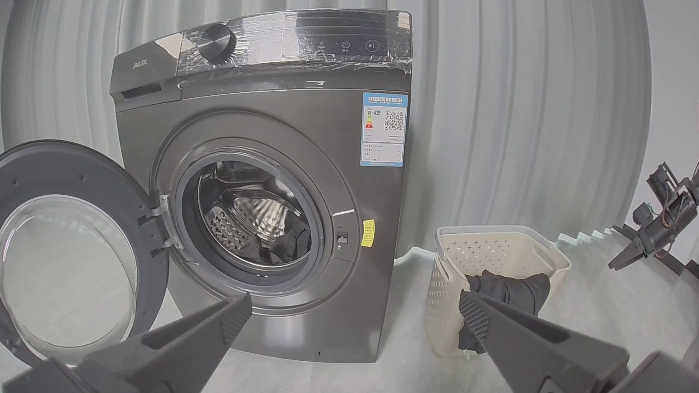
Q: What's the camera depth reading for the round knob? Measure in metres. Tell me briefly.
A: From the lens, the round knob is about 0.262 metres away.
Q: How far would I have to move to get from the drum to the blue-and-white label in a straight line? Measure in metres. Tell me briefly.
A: The distance separating the drum and the blue-and-white label is roughly 0.578 metres.
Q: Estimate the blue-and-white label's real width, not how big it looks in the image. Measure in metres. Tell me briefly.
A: To grasp the blue-and-white label, the gripper must open about 0.066 metres.
